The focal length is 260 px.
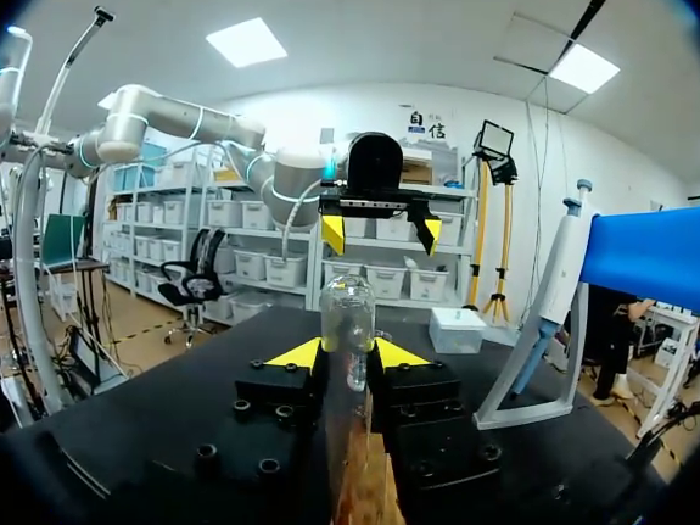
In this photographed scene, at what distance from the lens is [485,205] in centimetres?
155.1

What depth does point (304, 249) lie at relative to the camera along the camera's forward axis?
234.2 cm

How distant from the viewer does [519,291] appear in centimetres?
207.6

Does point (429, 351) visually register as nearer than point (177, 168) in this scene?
Yes

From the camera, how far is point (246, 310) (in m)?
2.027

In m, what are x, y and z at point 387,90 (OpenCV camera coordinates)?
(0.392, -1.756, 2.195)

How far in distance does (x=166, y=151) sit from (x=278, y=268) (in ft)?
8.989

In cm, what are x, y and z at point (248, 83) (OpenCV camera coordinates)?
(-117.1, -203.8, 225.6)

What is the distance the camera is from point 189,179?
206.0 centimetres

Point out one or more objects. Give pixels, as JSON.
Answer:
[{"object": "clear glass test tube", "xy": [347, 311]}]

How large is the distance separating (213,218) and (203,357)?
2.003 meters

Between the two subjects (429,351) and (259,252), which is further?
(259,252)

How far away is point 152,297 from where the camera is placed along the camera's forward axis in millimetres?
2369

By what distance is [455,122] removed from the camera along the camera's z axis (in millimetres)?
2101

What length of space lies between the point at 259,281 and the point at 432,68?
251.4cm

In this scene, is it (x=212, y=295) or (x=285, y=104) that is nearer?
(x=212, y=295)

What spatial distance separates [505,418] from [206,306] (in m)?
2.544

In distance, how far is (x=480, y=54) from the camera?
143.3 cm
